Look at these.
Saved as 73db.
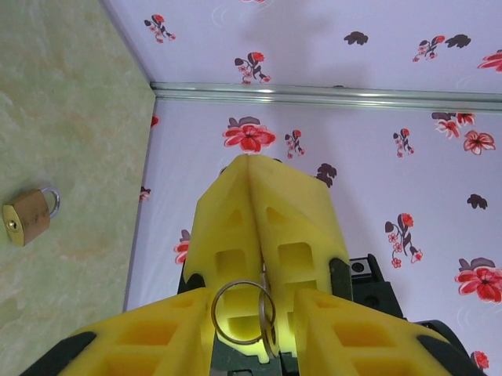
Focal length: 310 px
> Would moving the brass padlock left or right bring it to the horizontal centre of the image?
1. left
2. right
2.
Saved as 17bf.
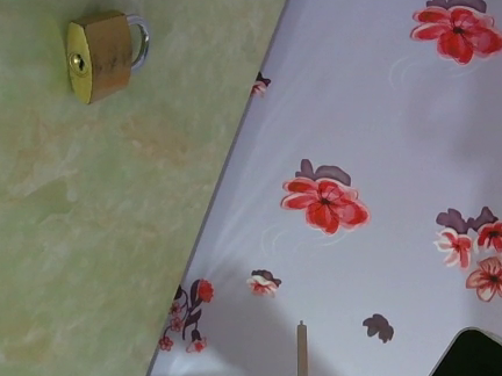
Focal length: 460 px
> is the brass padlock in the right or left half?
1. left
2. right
1.
